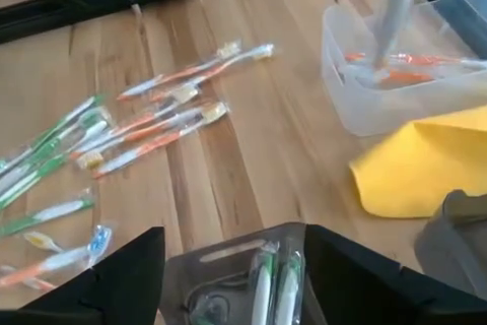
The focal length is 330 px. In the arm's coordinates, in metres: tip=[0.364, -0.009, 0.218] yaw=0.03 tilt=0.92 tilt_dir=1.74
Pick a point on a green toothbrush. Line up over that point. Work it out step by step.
Green toothbrush: at (3, 164)
Where the gripper would land: (264, 317)
Gap right in the picture ≈ -0.320 m
Gap up in the picture ≈ 0.199 m
Picture right, in the arm's axes = (cos(yaw), sin(yaw)) = (cos(0.03), sin(0.03)) = (1.000, 0.030)
Picture up, in the arm's axes = (-sin(yaw), cos(yaw)) = (-0.030, 1.000)
Move = gap right × picture right + gap up × picture up = -0.320 × (1.000, 0.030) + 0.199 × (-0.030, 1.000) = (-0.326, 0.189) m
New position = tip + move = (0.364, -0.009) + (-0.326, 0.189) = (0.038, 0.180) m
Distance to move = √((-0.326)² + 0.189²) = 0.377 m
Already lined up (within 0.02 m)? 0.377 ≥ 0.02, so no
